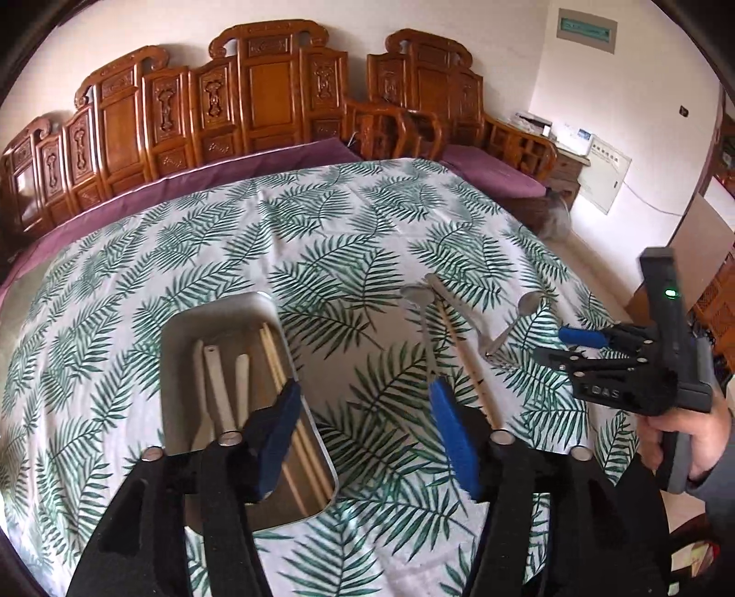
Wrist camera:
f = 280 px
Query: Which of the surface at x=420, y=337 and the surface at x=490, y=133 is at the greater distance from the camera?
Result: the surface at x=490, y=133
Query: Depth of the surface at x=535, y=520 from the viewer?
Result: 177 mm
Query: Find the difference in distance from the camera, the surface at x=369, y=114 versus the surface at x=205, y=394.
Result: 609 mm
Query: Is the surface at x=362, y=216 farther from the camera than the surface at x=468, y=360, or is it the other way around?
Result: the surface at x=362, y=216
